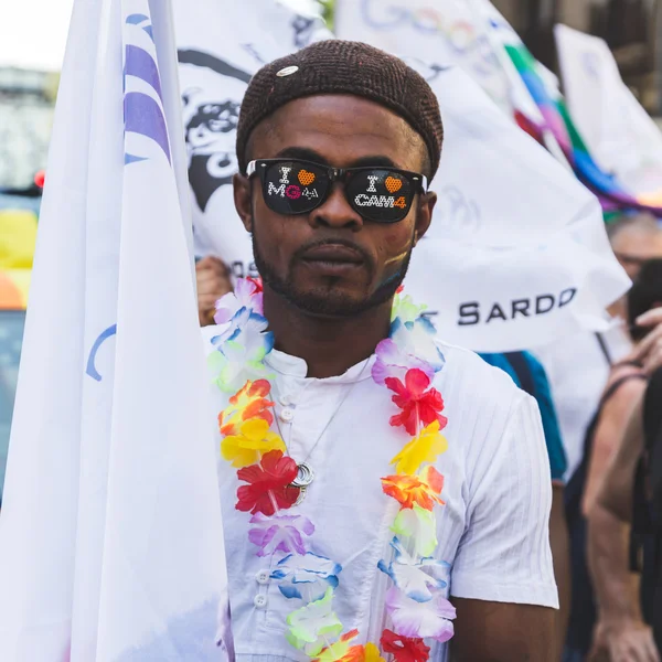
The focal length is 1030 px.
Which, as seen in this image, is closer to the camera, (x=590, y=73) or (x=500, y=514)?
(x=500, y=514)

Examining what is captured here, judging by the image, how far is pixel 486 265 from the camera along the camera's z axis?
121 inches

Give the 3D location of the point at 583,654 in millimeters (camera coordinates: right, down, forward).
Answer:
(1029, 1322, 4215)

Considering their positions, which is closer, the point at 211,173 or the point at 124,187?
the point at 124,187

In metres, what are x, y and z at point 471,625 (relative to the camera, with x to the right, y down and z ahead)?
(0.25, 0.51, 1.81)

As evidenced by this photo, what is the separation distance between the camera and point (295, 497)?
182 centimetres

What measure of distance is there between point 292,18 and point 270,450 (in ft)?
6.17

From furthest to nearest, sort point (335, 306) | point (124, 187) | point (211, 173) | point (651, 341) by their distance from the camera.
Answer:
point (651, 341) → point (211, 173) → point (335, 306) → point (124, 187)

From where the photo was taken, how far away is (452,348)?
207cm

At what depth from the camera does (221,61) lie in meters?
3.13

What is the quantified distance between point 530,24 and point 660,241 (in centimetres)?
813

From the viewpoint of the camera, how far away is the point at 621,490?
3.91 metres

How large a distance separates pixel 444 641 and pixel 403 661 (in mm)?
84

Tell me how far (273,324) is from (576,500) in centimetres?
260

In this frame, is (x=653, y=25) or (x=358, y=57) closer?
(x=358, y=57)

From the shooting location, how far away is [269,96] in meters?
1.85

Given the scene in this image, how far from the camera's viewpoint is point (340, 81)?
71.3 inches

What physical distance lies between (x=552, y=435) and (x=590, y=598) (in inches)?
62.7

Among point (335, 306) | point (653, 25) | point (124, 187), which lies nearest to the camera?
point (124, 187)

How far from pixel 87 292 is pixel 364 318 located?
567 millimetres

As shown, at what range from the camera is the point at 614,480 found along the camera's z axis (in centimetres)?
391

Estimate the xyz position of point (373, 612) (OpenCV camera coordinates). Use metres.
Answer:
(0.07, 0.49, 1.81)

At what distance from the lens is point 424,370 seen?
6.31 feet
